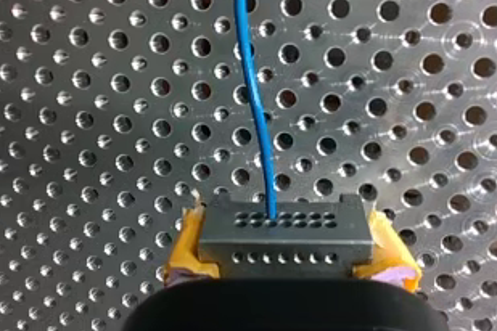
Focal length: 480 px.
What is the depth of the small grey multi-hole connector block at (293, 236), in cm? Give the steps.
Physical size ~ 4.0 cm
Opposite edges: (201, 236), (370, 236)
Size in the image = 370 - 201 = 169 px
Depth = focal length * physical size / size in the image = 480 * 4.0 / 169 = 11.4 cm
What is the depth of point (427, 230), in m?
0.224
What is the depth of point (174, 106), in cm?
23.0
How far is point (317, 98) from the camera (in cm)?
21.5
